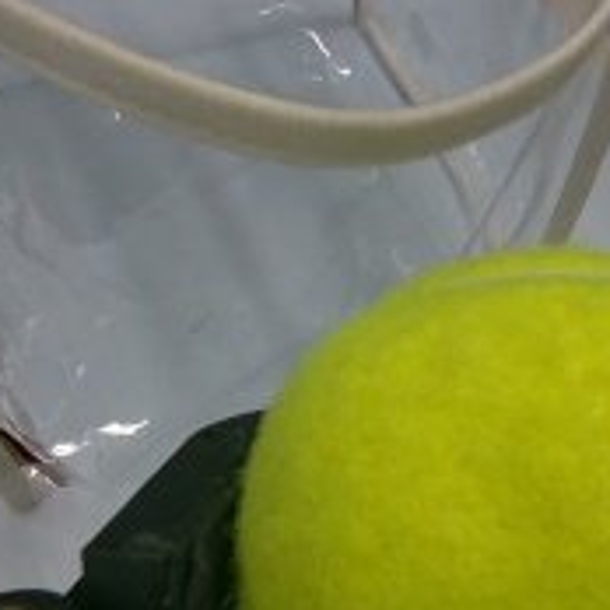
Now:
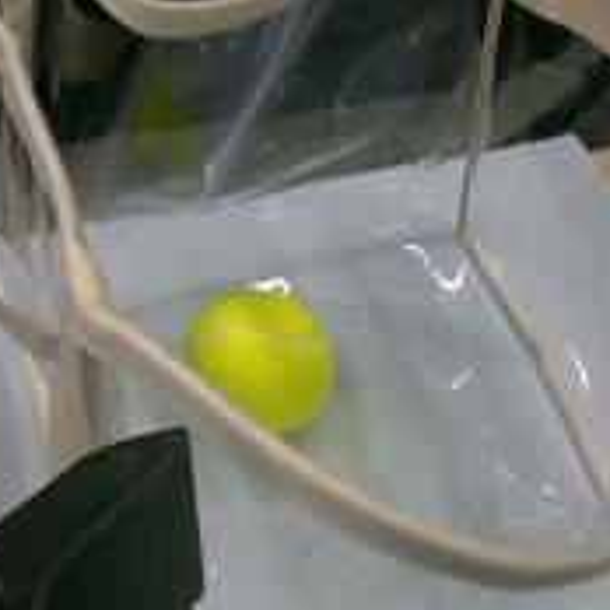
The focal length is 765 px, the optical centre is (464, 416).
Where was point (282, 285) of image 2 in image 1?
hidden
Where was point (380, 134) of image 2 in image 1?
out of view
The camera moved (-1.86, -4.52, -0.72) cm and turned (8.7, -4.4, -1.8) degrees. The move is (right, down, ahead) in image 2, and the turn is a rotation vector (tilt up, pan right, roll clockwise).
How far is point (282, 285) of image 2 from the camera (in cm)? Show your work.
Same point in image 1: hidden, so can't triangulate
Estimated depth: about 41.2 cm
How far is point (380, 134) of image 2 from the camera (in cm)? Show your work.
Same point in image 1: out of view, so can't triangulate
Estimated depth: about 42.5 cm
